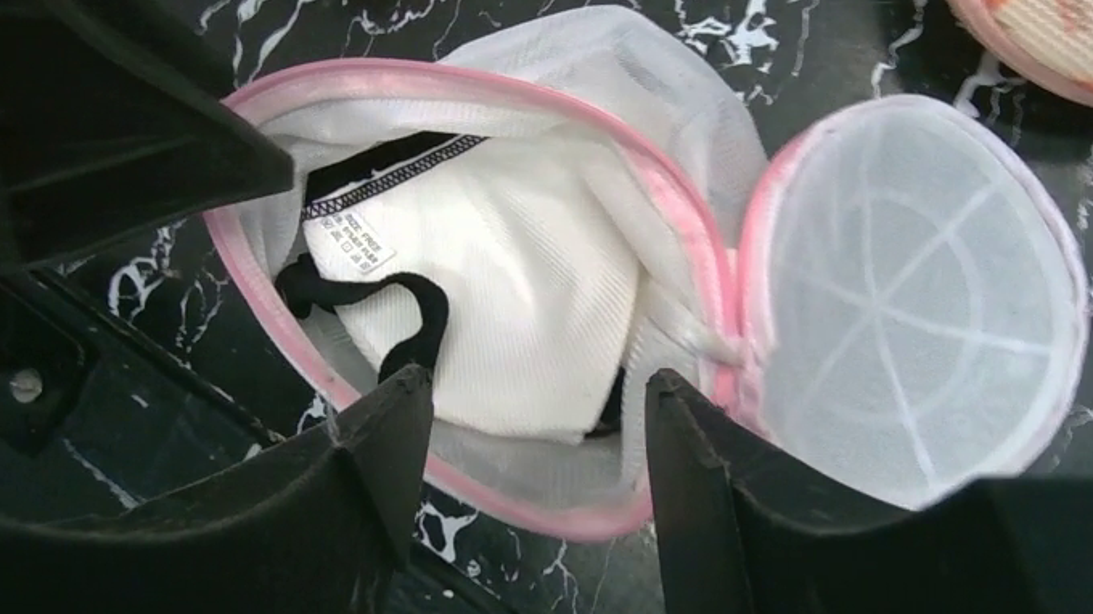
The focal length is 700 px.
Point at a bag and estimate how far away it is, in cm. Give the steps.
Location: (826, 264)
Edges: (252, 308), (1065, 225)
Size in pixels = √((1065 − 252)² + (308 − 225)²) = 817 px
Real size ≈ 30.1 cm
Distance from the camera = focal length × real size / size in pixels = 700 × 30.1 / 817 = 25.8 cm
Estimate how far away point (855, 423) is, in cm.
26.6
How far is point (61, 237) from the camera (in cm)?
18.0
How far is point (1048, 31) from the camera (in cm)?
24.1
